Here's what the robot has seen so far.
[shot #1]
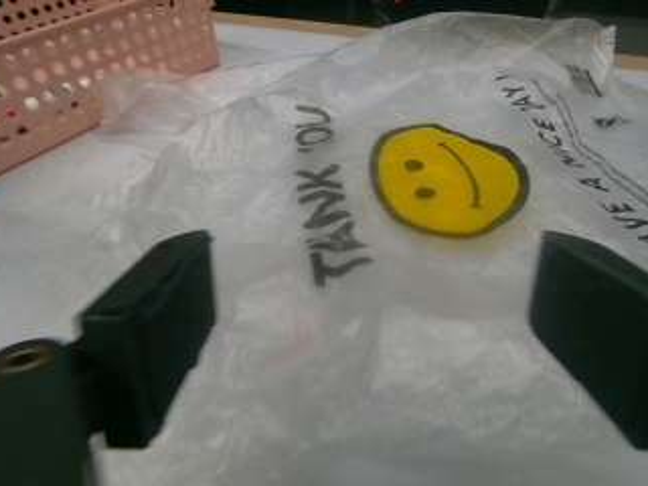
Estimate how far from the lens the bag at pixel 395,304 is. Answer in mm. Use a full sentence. The range from the camera to the bag at pixel 395,304 is 202 millimeters.
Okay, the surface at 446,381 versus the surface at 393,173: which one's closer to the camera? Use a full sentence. Comparing how far the surface at 446,381 and the surface at 393,173 are from the camera, the nearer is the surface at 446,381.
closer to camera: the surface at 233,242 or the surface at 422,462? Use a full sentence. Out of the surface at 233,242 and the surface at 422,462, closest to the camera is the surface at 422,462.
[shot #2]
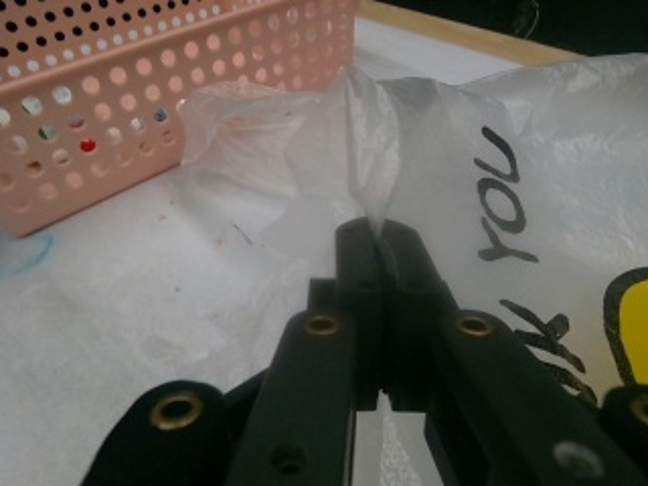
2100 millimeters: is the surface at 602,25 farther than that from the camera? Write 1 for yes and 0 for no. 0
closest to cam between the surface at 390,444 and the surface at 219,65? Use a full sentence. Comparing the surface at 390,444 and the surface at 219,65, the smaller distance from the camera belongs to the surface at 390,444.
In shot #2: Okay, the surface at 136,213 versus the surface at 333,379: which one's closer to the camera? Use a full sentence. Between the surface at 136,213 and the surface at 333,379, the lens is nearest to the surface at 333,379.
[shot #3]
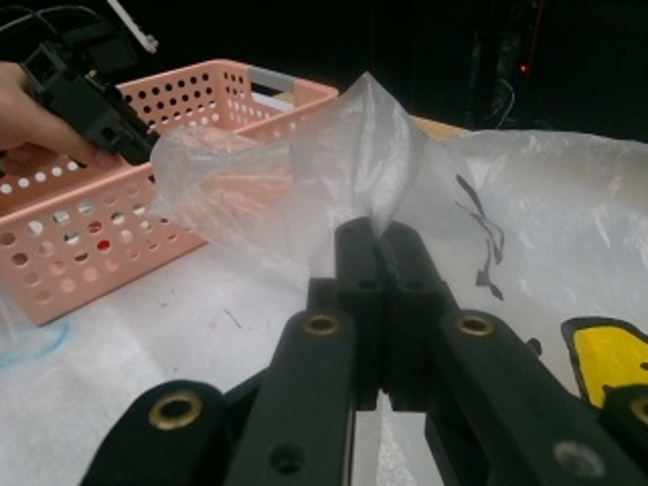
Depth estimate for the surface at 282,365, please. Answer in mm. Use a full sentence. The distance from the camera to the surface at 282,365 is 62 millimeters.
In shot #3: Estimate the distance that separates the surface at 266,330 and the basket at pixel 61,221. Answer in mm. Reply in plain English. Straight-line distance, the surface at 266,330 to the basket at pixel 61,221: 142 millimeters.
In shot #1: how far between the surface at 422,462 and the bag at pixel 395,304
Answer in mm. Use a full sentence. From the surface at 422,462 to the bag at pixel 395,304 it is 70 millimeters.
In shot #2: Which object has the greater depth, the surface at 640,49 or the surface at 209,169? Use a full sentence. Of the surface at 640,49 and the surface at 209,169, the one sitting further away is the surface at 640,49.
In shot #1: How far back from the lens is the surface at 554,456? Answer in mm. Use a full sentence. Looking through the camera, the surface at 554,456 is about 147 millimeters away.
